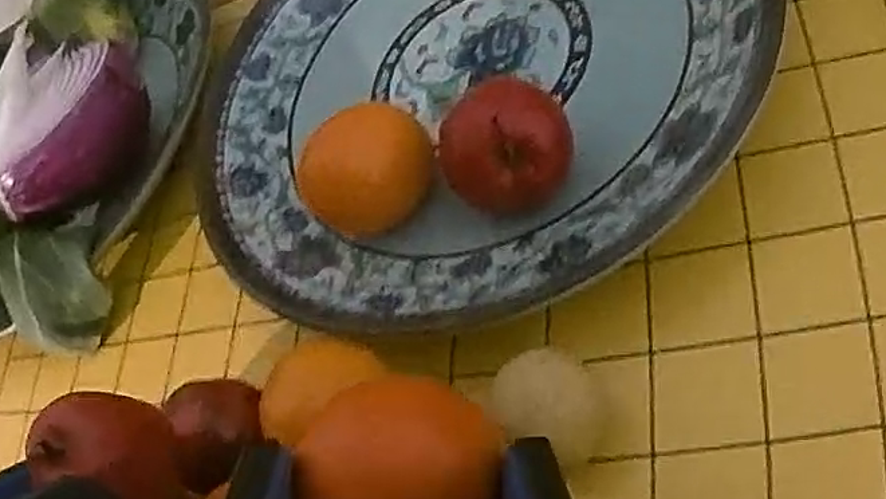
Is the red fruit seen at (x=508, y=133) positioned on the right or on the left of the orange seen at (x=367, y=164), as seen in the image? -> right
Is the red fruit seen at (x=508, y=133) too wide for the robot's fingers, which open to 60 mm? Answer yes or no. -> no
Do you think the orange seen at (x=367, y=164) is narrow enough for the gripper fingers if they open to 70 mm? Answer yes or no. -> yes
